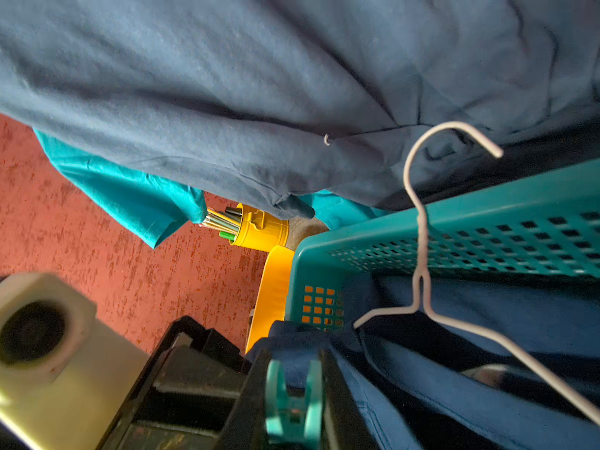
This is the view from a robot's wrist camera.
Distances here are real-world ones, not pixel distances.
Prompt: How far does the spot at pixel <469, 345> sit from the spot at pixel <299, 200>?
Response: 17.3 cm

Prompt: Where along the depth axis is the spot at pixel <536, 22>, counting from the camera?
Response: 17.1 cm

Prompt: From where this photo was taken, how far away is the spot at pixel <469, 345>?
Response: 17.5 cm

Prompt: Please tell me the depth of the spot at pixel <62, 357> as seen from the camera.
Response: 9.4 cm

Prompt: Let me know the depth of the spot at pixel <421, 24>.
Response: 19.2 cm

